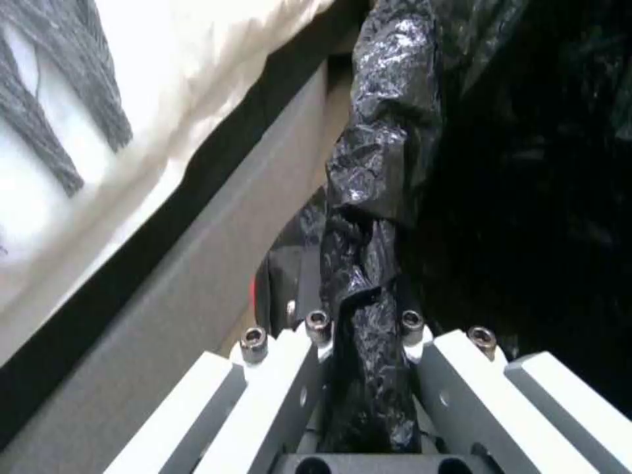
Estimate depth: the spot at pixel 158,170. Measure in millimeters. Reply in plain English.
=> In this image, the depth of the spot at pixel 158,170 is roughly 345 mm.
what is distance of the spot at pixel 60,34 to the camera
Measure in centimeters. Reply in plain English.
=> Relative to the camera, the spot at pixel 60,34 sits at a depth of 24.6 cm.
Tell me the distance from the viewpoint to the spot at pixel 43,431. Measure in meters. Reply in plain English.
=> The depth of the spot at pixel 43,431 is 0.319 m.
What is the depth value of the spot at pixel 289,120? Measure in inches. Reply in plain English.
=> From the lens, the spot at pixel 289,120 is about 28.7 in away.
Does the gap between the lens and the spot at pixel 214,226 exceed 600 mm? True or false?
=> false
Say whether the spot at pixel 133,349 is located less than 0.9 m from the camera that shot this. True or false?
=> true
